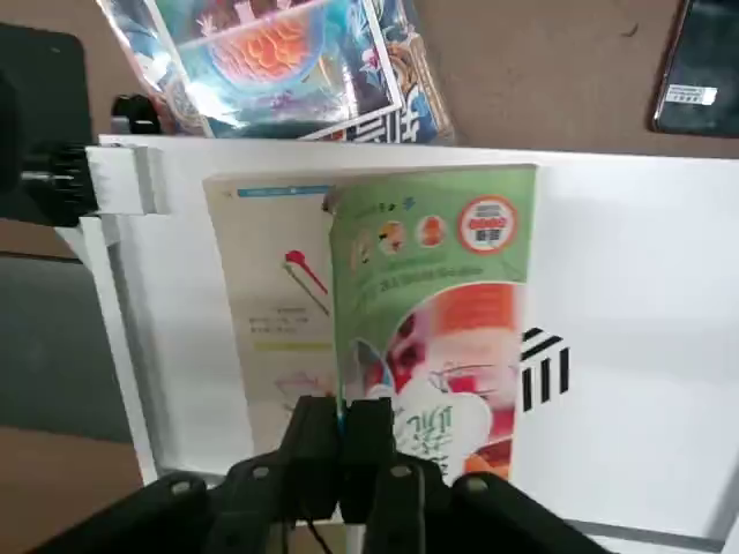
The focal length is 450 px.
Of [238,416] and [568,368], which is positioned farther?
[238,416]

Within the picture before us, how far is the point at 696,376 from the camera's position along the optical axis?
26.0 cm

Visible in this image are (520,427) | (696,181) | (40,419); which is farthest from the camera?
(40,419)

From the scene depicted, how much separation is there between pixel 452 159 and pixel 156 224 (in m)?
0.168

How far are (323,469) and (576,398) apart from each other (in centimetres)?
21.8

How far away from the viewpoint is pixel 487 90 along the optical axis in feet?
1.058

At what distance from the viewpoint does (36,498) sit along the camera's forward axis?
550 millimetres

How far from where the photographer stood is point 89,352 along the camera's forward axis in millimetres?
447

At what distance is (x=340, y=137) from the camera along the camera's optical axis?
332 millimetres

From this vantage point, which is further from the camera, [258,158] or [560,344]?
[560,344]

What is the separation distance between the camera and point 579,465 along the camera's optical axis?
29.4 cm

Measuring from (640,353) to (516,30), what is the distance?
229mm

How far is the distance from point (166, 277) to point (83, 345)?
0.254 metres

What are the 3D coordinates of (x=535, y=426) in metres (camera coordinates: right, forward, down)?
(0.105, 0.287, 0.094)

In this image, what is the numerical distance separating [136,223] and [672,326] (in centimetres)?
31.1

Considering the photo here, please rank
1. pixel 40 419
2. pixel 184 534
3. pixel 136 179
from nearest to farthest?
pixel 184 534 → pixel 136 179 → pixel 40 419

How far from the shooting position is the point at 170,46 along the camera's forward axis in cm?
29.6

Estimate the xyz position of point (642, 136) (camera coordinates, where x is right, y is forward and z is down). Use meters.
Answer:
(0.194, 0.319, -0.105)

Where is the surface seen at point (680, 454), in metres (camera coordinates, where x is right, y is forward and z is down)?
(0.195, 0.281, 0.110)

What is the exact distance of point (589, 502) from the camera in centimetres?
30.4

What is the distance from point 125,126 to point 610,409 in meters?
0.387

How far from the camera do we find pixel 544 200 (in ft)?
0.767

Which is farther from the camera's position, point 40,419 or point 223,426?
point 40,419
